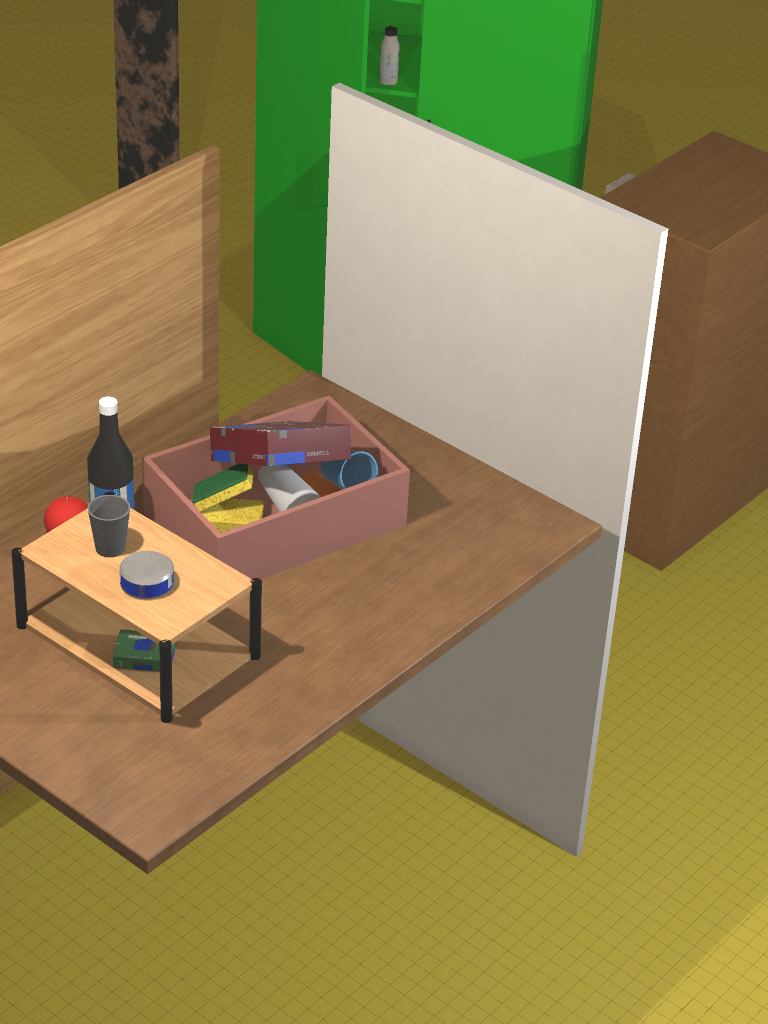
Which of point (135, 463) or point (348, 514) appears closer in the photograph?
point (348, 514)

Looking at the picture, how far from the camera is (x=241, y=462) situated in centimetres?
388.1

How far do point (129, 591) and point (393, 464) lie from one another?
1.978 ft

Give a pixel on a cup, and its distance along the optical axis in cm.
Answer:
(285, 487), 390.8 cm

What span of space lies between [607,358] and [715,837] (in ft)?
3.977

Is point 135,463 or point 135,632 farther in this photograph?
point 135,463

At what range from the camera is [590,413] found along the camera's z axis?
157.23 inches

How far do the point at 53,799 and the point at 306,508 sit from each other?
0.693 m

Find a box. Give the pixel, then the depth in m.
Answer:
(280, 443), 3.814 m

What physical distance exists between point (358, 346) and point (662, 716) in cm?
115.7

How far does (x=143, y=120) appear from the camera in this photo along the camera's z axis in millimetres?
6137

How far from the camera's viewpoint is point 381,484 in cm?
390.9

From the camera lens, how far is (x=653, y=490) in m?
5.214

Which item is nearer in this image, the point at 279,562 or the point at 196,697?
the point at 196,697

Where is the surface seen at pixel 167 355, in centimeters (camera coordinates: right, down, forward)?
(-42.0, -30.4, 443.5)

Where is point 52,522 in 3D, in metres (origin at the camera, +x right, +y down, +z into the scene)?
(-0.562, 0.018, 3.877)

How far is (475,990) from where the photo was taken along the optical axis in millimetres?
4290

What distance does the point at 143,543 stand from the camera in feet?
12.068

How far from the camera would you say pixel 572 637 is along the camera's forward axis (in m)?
4.289
